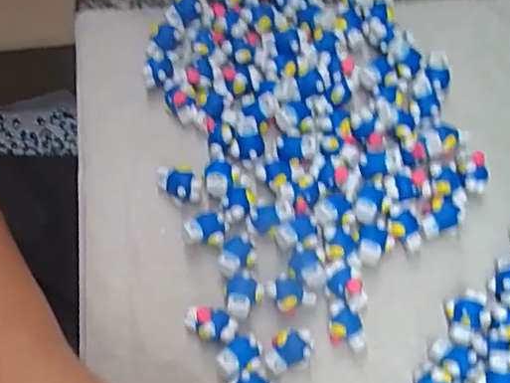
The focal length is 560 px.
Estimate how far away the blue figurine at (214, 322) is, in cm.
23.4
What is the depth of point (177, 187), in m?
0.248
